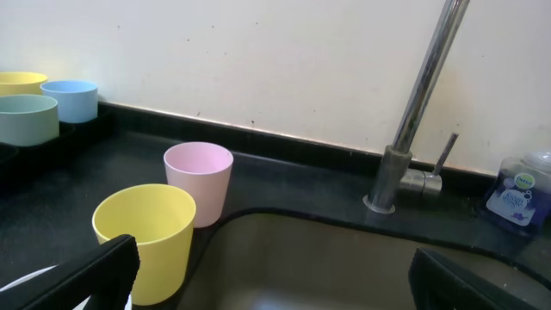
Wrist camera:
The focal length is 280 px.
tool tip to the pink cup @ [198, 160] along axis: 23.6 cm
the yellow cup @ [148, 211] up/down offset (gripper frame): 9.2 cm down
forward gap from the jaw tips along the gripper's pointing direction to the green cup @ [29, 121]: 25.6 cm
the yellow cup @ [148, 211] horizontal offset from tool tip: 12.1 cm left
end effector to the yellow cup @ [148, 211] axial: 13.6 cm
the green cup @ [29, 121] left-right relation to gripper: left
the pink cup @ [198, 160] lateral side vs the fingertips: left
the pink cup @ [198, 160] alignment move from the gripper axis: 9.9 cm left, then 9.3 cm down
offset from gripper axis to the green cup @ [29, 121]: 31.3 cm left, then 5.1 cm down
